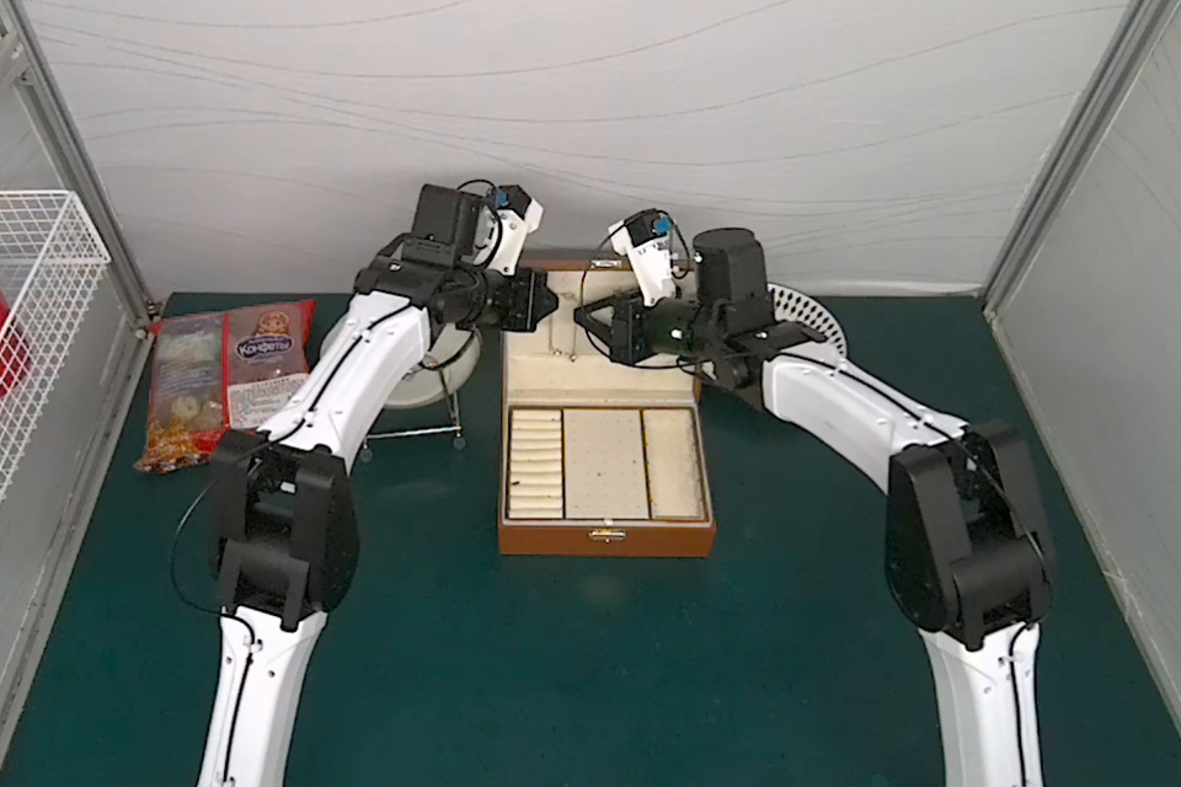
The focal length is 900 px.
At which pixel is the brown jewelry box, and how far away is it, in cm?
(604, 458), 99.9 cm
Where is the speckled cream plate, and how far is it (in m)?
(448, 359), 0.904 m
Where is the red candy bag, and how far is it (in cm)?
(214, 374), 109.5 cm
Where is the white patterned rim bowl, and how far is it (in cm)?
(787, 305), 120.1 cm
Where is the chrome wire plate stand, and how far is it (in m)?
(455, 429), 1.068 m
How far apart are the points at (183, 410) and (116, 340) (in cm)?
24.5
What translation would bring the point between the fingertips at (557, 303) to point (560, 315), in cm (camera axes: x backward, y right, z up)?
-0.8, 0.3, -1.3
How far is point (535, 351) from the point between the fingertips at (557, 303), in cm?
7.1
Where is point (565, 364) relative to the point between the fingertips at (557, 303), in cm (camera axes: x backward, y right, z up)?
-5.0, 1.0, -6.7
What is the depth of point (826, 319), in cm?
117.4
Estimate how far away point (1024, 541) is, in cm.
60.3
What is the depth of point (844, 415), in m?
0.68
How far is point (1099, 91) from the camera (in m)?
1.01
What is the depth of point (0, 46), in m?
0.93
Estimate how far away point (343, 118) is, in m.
1.06
